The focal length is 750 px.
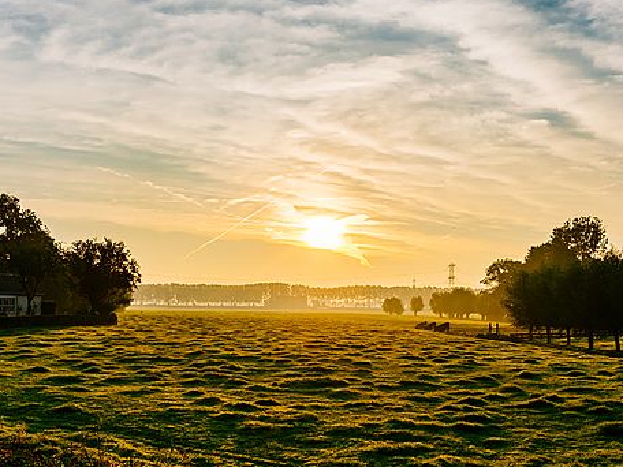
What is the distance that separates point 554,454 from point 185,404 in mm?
17946

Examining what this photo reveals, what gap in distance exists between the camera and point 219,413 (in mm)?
34099

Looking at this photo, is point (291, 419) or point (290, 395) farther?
point (290, 395)

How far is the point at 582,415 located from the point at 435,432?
333 inches

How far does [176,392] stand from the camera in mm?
40617

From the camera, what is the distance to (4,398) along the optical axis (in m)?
37.7

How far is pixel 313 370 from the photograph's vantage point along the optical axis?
51.5 meters

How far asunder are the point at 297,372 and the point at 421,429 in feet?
65.5

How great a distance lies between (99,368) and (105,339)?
24.6 m

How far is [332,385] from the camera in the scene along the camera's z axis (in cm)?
4448

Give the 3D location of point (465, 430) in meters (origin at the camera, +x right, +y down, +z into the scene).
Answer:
(6.56, 8.45, 31.33)

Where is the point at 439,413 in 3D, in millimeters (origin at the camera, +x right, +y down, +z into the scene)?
(6132, 8662, 35335)

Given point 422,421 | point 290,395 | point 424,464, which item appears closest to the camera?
point 424,464

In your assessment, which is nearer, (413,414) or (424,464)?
(424,464)

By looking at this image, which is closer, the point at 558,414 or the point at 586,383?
the point at 558,414

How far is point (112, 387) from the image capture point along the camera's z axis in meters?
42.2

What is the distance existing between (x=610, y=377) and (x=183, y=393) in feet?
92.7

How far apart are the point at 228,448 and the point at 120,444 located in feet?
12.8

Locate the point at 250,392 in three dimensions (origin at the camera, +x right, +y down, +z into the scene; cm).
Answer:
(-335, 884, 4094)

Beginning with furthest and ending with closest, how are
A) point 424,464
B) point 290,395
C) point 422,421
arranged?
point 290,395
point 422,421
point 424,464

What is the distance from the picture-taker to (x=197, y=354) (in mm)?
61032

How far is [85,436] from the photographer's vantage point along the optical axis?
92.7 feet

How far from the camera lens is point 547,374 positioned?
5069 centimetres
